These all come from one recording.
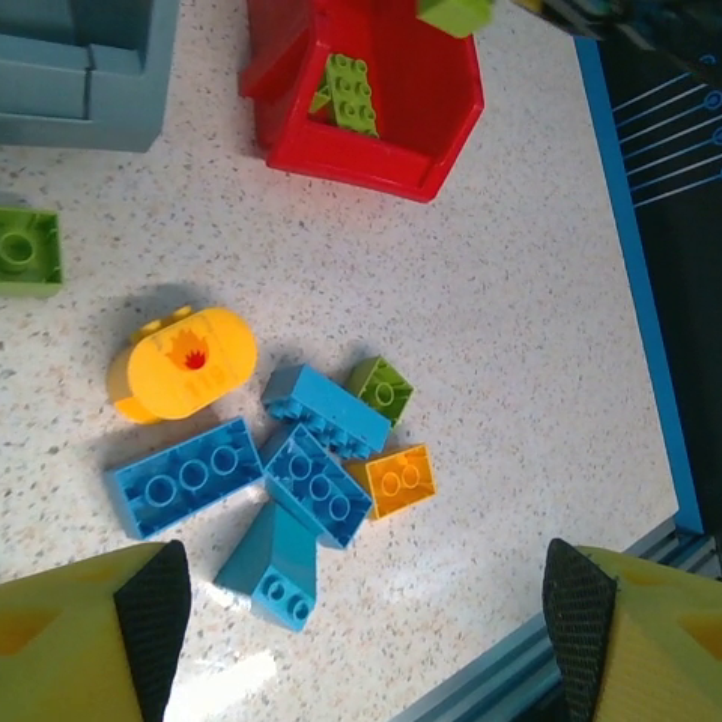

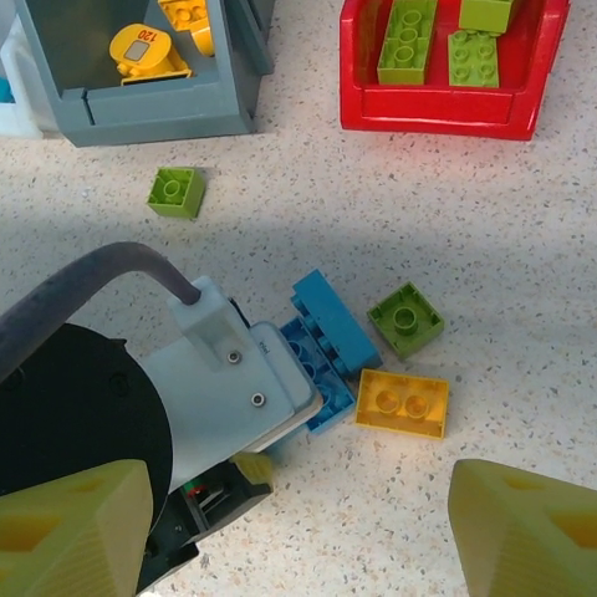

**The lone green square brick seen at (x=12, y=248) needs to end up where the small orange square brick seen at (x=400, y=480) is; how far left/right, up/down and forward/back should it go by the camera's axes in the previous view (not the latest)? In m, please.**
0.162 meters right, 0.113 meters down, 0.105 meters forward

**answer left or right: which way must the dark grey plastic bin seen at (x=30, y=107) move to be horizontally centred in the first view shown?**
right

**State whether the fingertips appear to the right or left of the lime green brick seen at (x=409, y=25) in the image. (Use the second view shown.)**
left

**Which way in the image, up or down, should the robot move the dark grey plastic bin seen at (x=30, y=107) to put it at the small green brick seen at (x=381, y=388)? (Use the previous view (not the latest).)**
down

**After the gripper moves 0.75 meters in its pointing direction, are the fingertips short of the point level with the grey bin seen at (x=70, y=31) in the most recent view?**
no

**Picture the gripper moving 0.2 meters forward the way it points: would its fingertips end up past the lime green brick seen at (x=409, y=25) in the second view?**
no

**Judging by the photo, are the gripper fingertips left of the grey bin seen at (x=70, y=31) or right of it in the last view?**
right

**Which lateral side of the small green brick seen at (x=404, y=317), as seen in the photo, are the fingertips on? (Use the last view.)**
left

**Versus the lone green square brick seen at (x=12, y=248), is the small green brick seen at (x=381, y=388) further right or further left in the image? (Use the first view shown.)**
right

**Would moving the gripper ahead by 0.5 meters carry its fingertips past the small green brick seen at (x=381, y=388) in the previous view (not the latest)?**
yes

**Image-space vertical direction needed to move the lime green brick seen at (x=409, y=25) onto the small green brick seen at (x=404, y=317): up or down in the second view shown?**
down

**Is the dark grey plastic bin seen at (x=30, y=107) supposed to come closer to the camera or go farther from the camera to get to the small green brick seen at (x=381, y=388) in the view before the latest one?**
farther

